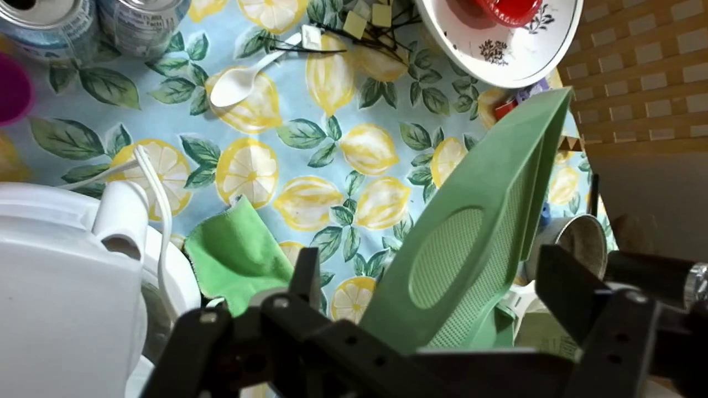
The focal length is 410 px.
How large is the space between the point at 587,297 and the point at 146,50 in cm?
38.3

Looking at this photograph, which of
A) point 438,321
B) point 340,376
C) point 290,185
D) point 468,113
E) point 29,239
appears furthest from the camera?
point 468,113

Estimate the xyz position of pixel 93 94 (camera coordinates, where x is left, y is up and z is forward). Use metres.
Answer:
(0.237, 0.097, 0.364)

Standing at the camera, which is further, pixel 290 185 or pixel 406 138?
pixel 406 138

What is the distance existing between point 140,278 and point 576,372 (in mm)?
127

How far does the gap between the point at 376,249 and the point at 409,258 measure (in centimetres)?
37.9

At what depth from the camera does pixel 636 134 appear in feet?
2.834

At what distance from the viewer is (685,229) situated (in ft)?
4.545

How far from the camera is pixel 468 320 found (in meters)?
0.311

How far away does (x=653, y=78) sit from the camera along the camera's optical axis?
0.791 metres

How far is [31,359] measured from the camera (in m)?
0.117

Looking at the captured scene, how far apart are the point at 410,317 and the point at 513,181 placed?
0.068 meters

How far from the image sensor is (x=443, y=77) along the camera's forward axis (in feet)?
1.865

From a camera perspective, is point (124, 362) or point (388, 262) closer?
point (124, 362)

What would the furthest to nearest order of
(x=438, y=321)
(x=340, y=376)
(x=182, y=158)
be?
(x=182, y=158) → (x=438, y=321) → (x=340, y=376)

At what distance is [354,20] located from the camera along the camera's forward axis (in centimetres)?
49.0

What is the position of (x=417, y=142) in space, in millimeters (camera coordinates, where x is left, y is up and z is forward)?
(-83, 81, 557)

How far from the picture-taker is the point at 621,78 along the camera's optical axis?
82.9 cm

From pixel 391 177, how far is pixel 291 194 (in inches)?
5.60

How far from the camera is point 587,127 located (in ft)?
3.048

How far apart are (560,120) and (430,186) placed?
331mm

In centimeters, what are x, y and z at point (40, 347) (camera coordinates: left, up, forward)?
(9.2, -4.2, 11.8)

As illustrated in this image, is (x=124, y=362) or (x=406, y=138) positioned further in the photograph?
(x=406, y=138)
